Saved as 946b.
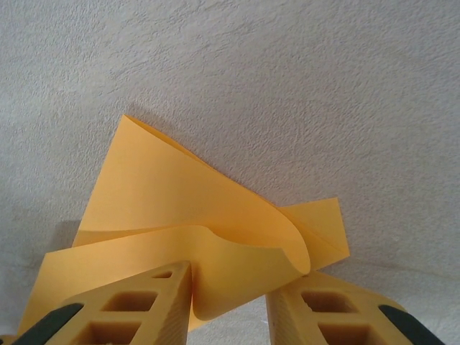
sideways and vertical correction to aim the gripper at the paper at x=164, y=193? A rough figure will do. Left by 1 inch, up by 1 inch
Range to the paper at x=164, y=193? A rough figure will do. 4 inches
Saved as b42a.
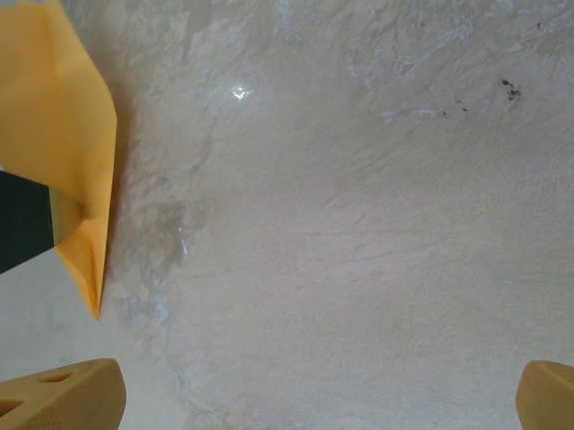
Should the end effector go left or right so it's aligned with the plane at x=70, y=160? Left
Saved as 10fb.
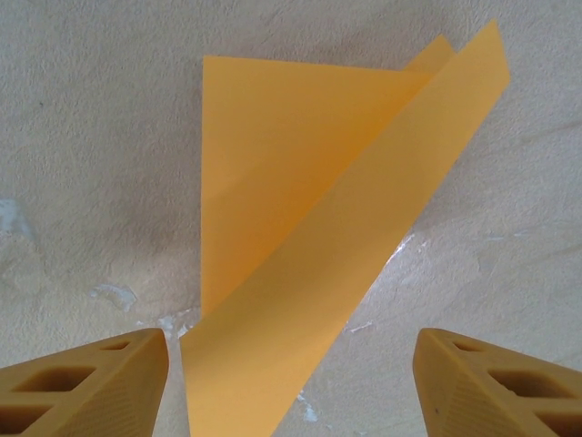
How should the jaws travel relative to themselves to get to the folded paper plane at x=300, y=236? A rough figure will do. Right by 0 inches, up by 1 inch, forward by 0 inches
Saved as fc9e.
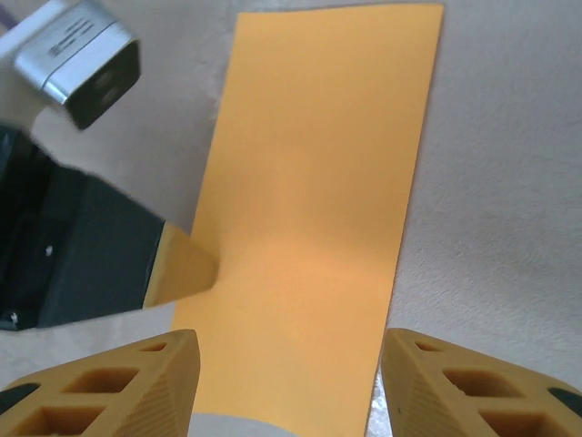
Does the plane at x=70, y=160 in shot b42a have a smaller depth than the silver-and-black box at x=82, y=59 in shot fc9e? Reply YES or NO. NO
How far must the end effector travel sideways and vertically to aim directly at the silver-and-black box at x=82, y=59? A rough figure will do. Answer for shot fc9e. Left by 3 inches, up by 3 inches
